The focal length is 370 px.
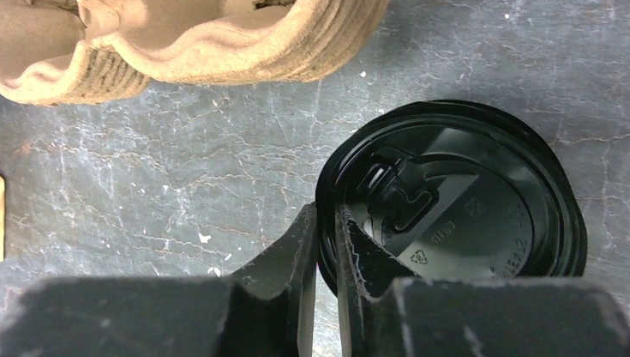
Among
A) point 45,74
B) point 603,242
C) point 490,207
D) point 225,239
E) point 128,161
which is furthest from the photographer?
point 128,161

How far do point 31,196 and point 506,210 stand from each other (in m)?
0.422

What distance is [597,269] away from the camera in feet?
0.464

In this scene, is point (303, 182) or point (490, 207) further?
point (303, 182)

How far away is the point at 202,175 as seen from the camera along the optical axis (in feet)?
0.797

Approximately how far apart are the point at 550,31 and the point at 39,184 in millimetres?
418

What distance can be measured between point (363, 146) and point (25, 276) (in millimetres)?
454

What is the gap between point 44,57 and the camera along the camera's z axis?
20.6 centimetres

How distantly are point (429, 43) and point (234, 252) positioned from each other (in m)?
0.170

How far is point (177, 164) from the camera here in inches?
9.96

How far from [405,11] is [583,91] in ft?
0.253

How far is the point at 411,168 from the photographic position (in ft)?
0.411

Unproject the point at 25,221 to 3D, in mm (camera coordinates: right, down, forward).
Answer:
(-295, 44, 388)

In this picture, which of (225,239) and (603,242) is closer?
(603,242)

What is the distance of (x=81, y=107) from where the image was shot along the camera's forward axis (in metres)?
0.296

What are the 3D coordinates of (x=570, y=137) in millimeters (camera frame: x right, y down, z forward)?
(98, -16, 137)

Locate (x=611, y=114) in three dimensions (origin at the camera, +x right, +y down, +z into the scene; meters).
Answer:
(0.108, -0.023, 0.129)

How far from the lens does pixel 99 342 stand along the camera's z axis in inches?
1.25

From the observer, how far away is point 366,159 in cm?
13.1

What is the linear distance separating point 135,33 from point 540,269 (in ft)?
0.538

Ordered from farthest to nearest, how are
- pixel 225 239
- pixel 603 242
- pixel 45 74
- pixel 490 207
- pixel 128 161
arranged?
pixel 128 161 → pixel 225 239 → pixel 45 74 → pixel 603 242 → pixel 490 207

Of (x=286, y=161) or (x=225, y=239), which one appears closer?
(x=286, y=161)

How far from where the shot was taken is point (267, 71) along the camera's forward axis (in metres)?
0.117
